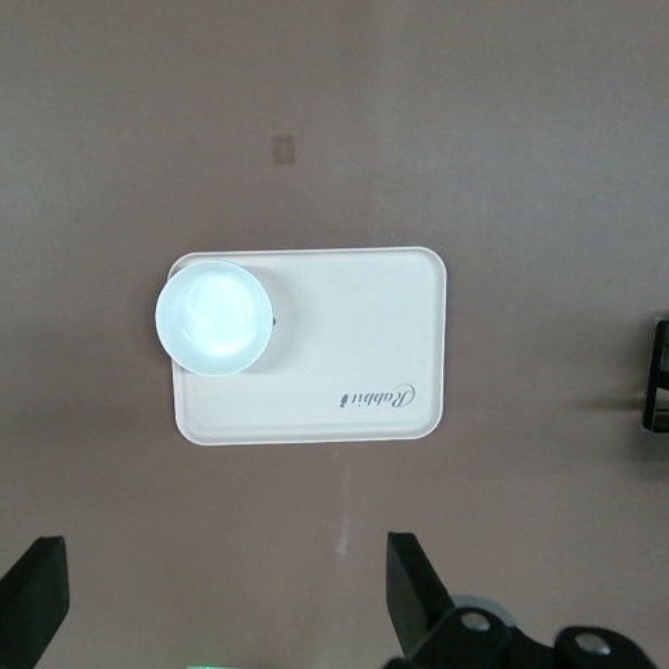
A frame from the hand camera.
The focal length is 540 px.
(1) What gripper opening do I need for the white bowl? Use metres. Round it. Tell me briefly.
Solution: I'd estimate 0.12 meters.
